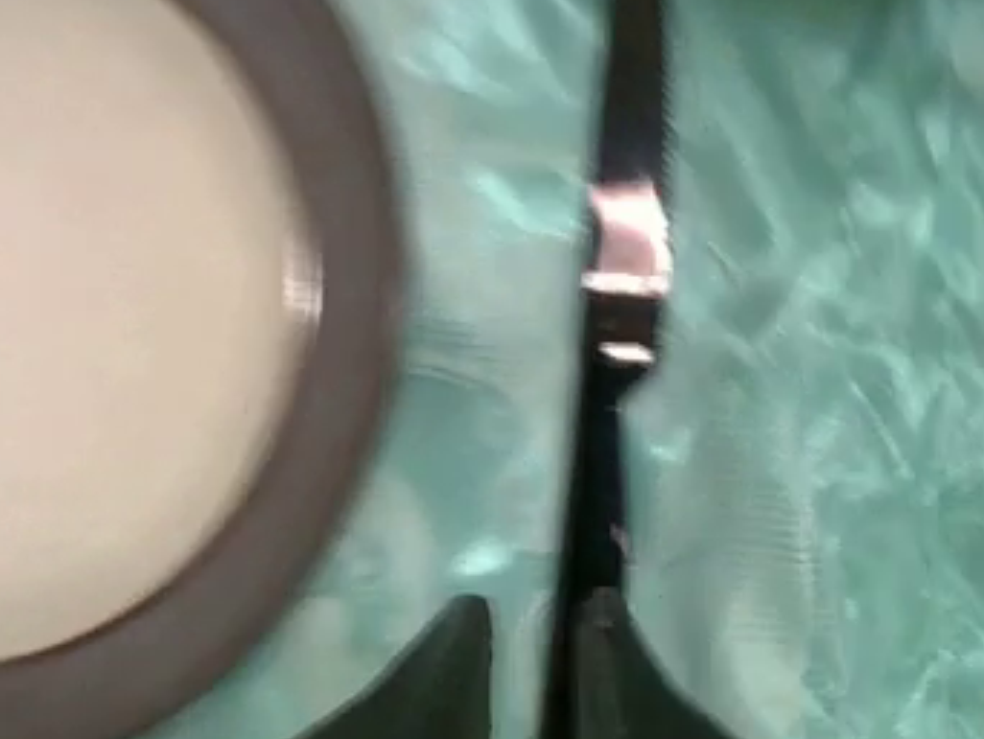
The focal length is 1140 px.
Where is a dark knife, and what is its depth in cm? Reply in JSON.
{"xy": [631, 199], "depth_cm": 26.3}
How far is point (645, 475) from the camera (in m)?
0.266
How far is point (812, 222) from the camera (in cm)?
26.4
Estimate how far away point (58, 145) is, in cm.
26.7
